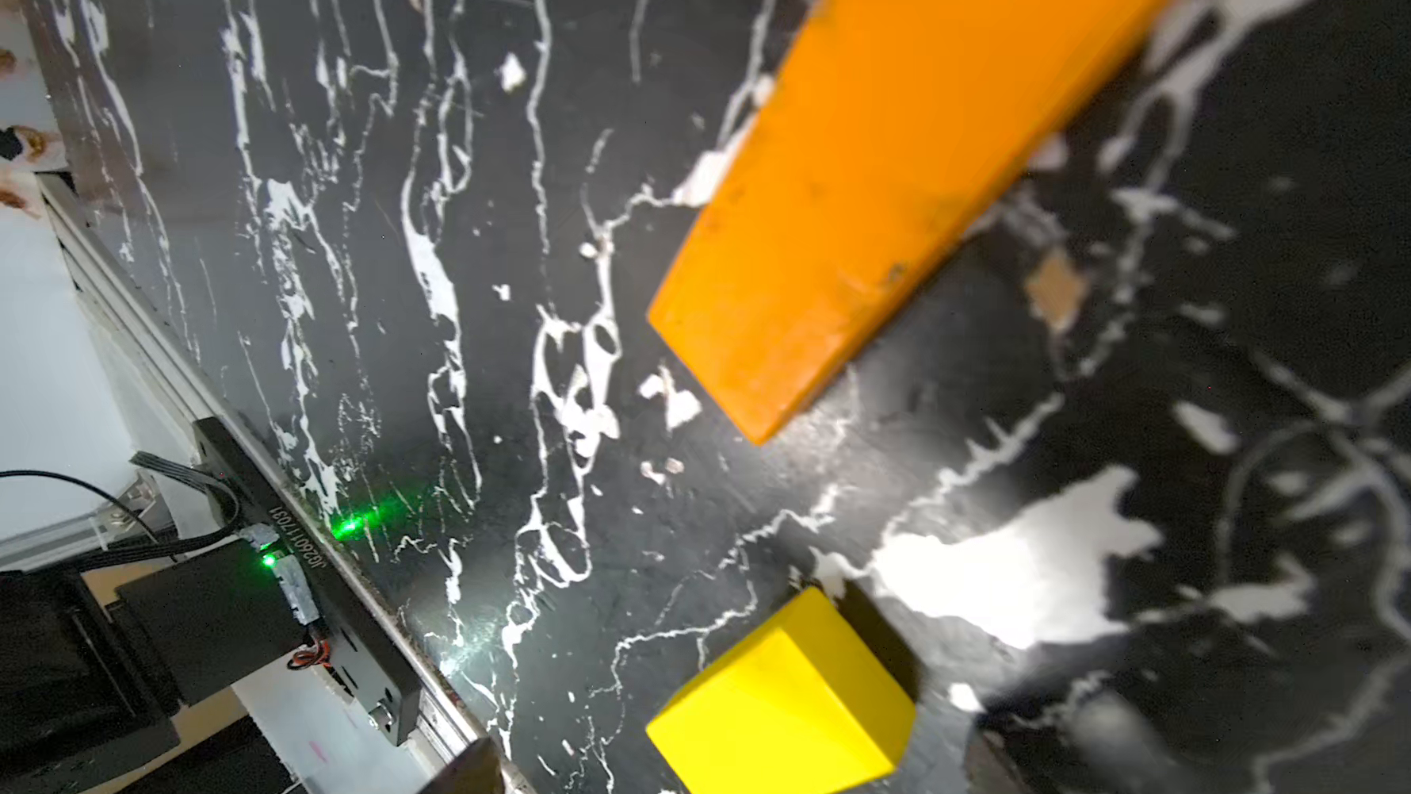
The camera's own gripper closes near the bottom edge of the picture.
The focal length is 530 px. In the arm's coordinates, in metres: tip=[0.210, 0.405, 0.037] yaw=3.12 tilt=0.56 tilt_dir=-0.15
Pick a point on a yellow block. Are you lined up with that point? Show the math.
Yellow block: pixel (783, 713)
Going straight down, the gripper lands at: (774, 718)
Gap right in the image: about 0.002 m
Gap up in the image: about 0.002 m
Image right, in the arm's axes = (cos(yaw), sin(yaw)) = (cos(3.12), sin(3.12)) = (-1.000, 0.022)
Image up, in the arm's axes = (-sin(yaw), cos(yaw)) = (-0.022, -1.000)
Move = gap right * image right + gap up * image up = 0.002 * (-1.000, 0.022) + 0.002 * (-0.022, -1.000) = (-0.002, -0.002) m
New position = tip + move = (0.210, 0.405) + (-0.002, -0.002) = (0.208, 0.403) m
Length of the move = sqrt((-0.002)^2 + (-0.002)^2) = 0.003 m
Lined up (within 0.02 m)? 0.003 < 0.02, so yes
